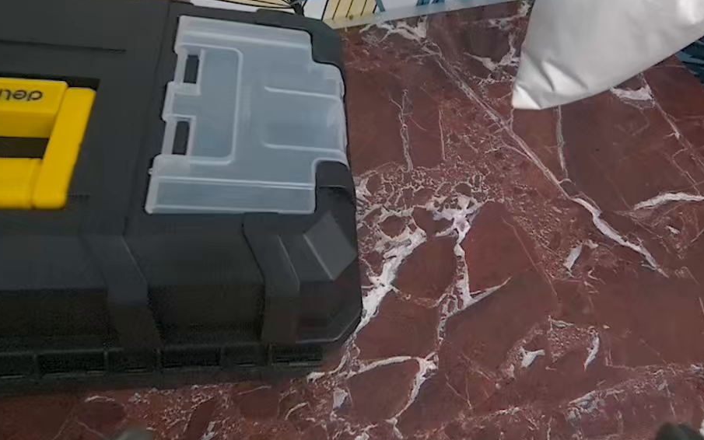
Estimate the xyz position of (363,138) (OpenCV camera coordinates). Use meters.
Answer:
(0.014, -0.081, 0.536)

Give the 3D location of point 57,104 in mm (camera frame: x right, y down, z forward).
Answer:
(-152, -58, 283)

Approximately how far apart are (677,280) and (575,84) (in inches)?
11.70

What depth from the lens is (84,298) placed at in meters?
0.260

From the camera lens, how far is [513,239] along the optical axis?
1.657ft

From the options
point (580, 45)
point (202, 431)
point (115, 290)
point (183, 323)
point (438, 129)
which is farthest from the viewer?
point (438, 129)

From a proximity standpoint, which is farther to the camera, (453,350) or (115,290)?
(453,350)

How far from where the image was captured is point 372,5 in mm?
656

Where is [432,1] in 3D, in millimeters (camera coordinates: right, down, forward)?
(115, -287, 694)

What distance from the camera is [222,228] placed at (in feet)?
0.858

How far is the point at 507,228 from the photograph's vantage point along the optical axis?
510 millimetres

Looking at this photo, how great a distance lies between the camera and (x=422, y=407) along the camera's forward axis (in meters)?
0.419

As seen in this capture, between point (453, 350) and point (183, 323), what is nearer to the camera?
point (183, 323)

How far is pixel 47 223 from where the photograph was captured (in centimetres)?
25.1

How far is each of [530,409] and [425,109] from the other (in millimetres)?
299

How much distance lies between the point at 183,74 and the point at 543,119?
17.15 inches

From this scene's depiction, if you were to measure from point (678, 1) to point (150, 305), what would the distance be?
1.060 feet

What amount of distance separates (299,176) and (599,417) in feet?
1.075

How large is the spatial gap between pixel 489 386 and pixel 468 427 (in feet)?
0.117

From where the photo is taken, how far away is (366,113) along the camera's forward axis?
55.4cm

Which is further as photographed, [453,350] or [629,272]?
[629,272]

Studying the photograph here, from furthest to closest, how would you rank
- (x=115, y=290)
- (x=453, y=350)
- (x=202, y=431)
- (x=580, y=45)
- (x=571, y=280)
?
(x=571, y=280) → (x=453, y=350) → (x=202, y=431) → (x=580, y=45) → (x=115, y=290)

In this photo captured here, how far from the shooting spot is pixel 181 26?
0.319 meters
